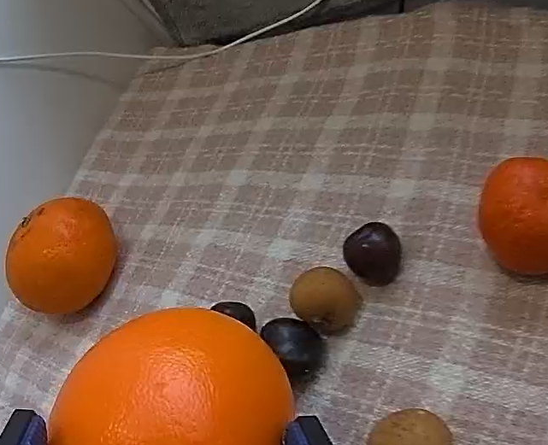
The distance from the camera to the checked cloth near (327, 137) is 273 mm.
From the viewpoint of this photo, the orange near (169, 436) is 102 mm away.
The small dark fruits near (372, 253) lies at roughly 208 mm from the camera.
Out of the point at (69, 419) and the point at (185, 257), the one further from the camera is the point at (185, 257).
